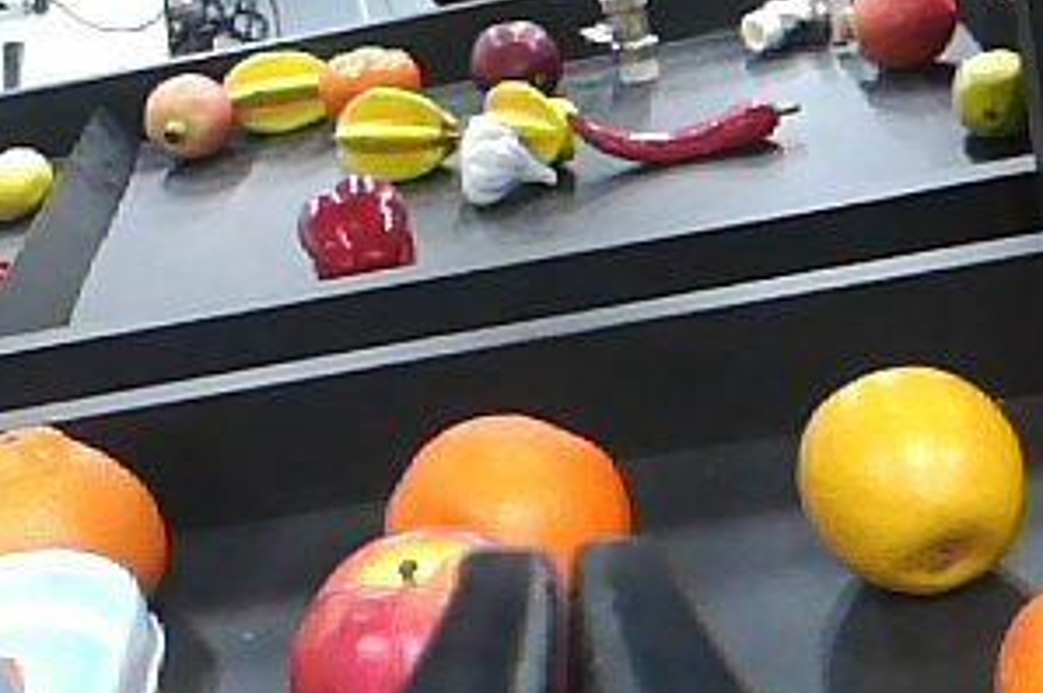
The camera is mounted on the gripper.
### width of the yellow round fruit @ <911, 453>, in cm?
8.2 cm

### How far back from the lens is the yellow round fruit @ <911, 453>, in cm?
63.9 cm

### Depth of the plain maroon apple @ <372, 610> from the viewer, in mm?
588 mm

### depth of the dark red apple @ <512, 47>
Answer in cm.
145.6 cm

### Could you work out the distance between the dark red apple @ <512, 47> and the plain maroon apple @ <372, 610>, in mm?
918 mm

